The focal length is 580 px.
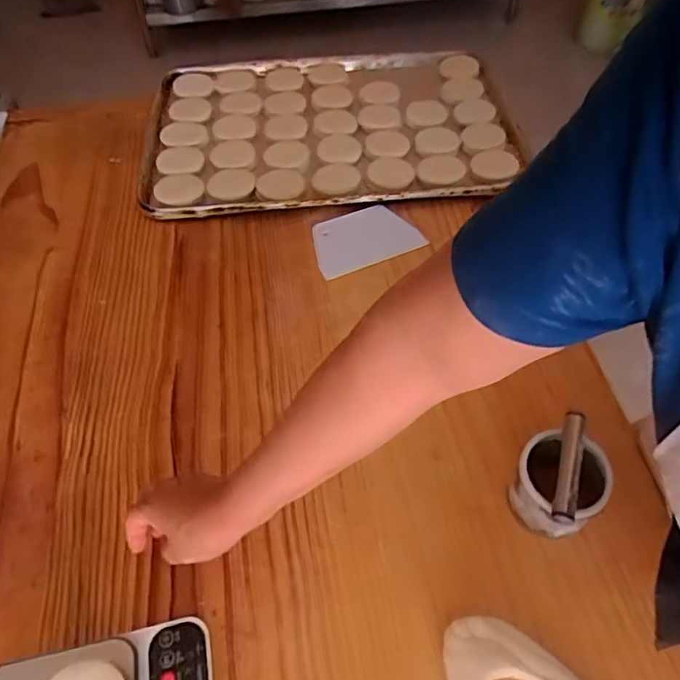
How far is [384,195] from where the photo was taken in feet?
2.896

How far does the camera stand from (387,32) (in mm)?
1947

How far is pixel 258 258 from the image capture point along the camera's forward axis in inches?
33.37

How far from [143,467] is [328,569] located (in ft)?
0.788

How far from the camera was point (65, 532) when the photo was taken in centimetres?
62.2

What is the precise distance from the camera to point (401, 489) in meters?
0.627

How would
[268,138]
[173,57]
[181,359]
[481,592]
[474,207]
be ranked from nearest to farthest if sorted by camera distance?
[481,592] < [181,359] < [474,207] < [268,138] < [173,57]

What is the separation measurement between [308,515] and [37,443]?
329 millimetres

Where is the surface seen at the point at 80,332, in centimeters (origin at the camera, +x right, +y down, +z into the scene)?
(-34.6, -1.1, 77.4)

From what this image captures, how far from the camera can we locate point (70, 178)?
93.1 cm

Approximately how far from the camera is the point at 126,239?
34.34 inches

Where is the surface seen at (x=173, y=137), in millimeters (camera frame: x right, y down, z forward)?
(-283, -344, 966)

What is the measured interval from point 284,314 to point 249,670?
0.419 metres

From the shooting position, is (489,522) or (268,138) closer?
(489,522)

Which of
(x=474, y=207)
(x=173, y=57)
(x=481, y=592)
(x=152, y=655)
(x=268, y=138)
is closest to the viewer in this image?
(x=152, y=655)

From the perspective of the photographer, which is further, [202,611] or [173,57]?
[173,57]

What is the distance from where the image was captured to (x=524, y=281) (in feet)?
1.009

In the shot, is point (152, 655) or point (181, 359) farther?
point (181, 359)

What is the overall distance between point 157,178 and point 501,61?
1408 millimetres

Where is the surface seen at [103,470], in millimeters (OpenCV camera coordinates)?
(-268, 146, 666)

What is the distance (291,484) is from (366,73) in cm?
85.1

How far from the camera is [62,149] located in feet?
3.134

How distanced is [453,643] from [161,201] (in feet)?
2.294
